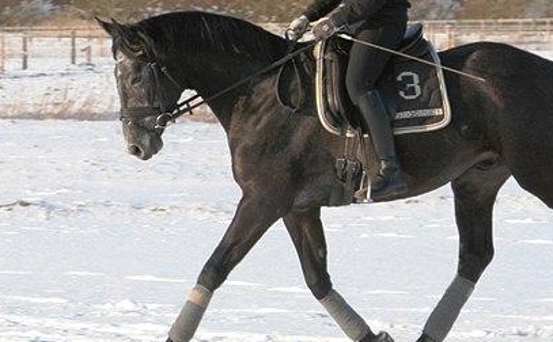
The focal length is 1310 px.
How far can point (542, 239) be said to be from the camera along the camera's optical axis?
12.6 m

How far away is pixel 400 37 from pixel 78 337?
2806 millimetres

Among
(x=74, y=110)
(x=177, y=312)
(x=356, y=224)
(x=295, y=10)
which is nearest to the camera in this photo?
(x=177, y=312)

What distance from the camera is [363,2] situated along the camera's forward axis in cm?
760

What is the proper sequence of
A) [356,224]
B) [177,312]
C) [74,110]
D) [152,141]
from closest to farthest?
1. [152,141]
2. [177,312]
3. [356,224]
4. [74,110]

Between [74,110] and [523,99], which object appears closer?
[523,99]

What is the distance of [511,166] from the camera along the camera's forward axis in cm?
799

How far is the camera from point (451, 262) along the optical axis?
11.5m

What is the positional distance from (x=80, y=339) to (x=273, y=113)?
6.43 ft

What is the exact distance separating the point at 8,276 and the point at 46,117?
1509cm

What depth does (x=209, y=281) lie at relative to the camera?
7524 millimetres

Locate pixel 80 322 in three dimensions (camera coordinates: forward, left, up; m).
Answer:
(8.94, 1.33, -1.03)

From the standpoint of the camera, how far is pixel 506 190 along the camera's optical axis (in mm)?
16199

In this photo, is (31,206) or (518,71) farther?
(31,206)

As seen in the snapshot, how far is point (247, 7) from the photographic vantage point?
67.7m

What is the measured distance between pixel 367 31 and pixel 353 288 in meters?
3.12

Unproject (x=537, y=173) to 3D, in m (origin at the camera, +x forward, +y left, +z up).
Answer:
(7.96, -1.58, -0.01)

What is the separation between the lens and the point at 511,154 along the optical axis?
7.96 metres

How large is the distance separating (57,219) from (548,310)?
634cm

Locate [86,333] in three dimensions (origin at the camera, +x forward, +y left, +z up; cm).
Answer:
(859, 124, -106)

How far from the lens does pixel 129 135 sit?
300 inches

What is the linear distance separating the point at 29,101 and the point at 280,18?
96.5ft

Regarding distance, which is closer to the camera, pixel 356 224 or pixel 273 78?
pixel 273 78
